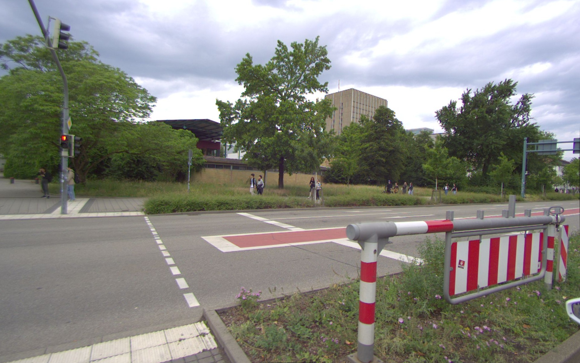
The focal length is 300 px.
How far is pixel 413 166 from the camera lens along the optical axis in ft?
165

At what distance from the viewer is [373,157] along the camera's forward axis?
38.4 meters

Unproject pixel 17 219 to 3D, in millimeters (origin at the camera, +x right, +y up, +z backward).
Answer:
(-9720, -1324, -10691)

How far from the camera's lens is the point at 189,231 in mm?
9031

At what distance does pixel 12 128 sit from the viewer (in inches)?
640

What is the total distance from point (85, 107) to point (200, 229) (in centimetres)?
1092

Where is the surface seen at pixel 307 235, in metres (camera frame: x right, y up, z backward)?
(0.52, -1.54, -8.91)

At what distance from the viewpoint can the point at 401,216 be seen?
14.4 metres

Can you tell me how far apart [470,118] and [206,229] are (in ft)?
180

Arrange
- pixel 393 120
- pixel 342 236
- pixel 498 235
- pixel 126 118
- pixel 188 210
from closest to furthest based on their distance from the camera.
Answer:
1. pixel 498 235
2. pixel 342 236
3. pixel 188 210
4. pixel 126 118
5. pixel 393 120

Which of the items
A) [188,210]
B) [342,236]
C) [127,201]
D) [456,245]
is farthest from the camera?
[127,201]

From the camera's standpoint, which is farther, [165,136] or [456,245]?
[165,136]

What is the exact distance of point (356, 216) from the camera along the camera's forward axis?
1404cm

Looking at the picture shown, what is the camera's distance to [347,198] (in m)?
20.1

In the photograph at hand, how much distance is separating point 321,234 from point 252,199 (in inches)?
313

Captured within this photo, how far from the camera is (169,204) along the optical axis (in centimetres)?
1387

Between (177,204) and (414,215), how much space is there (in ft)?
38.3

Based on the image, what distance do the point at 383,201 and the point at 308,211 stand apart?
9.00 meters

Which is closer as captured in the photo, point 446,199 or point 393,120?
point 446,199

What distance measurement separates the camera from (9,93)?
14885 mm

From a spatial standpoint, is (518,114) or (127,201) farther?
(518,114)

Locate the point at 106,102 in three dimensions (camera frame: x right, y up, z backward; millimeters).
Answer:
(-9382, 3894, -15340)

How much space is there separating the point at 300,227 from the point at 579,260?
23.0ft
